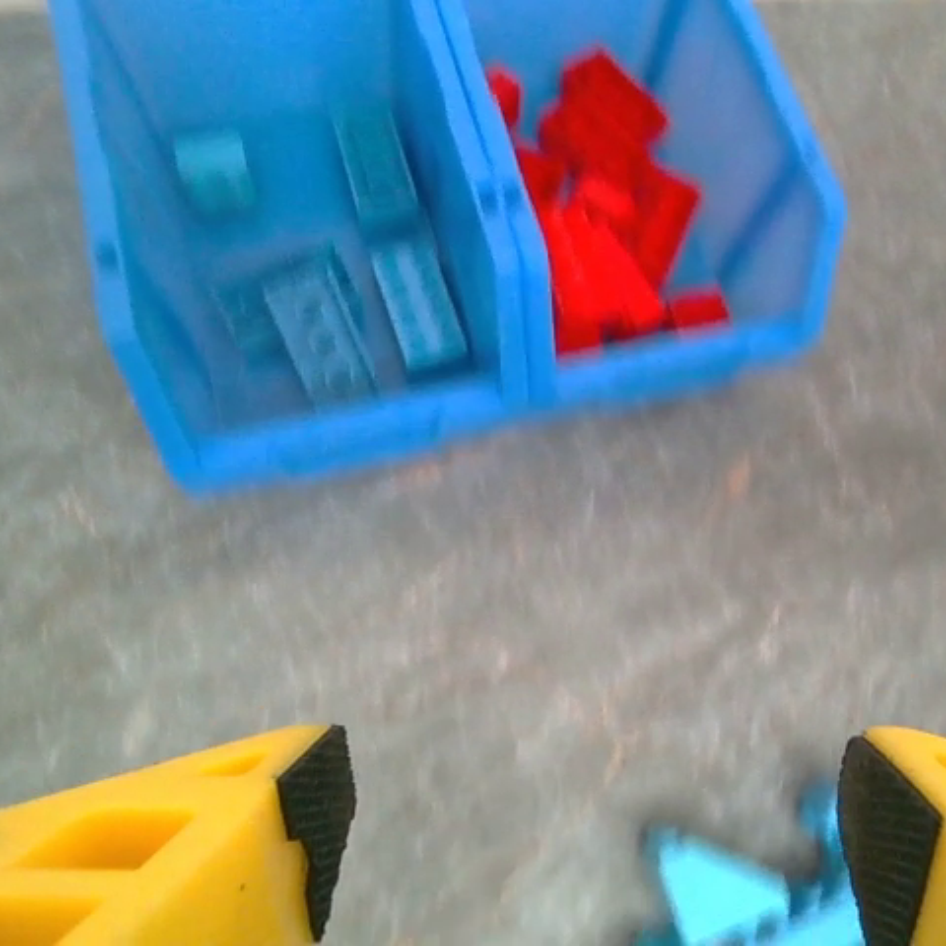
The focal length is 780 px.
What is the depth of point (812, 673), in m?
0.388
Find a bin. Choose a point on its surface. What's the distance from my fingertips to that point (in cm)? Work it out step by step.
Where the fingertips would meet: pixel (595, 761), depth: about 9.4 cm
Bin: pixel (359, 424), depth: about 32.7 cm
Forward = object depth - fingertip depth = 32.7 - 9.4 = 23.3 cm
Right of the fingertips: about -9.7 cm
Down from the fingertips: about -5.6 cm
Total distance = sqrt(forward^2 + right^2 + down^2) = sqrt(23.3^2 + (-9.7)^2 + (-5.6)^2) = 25.9 cm
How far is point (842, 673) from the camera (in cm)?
39.1
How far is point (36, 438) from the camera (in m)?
0.357
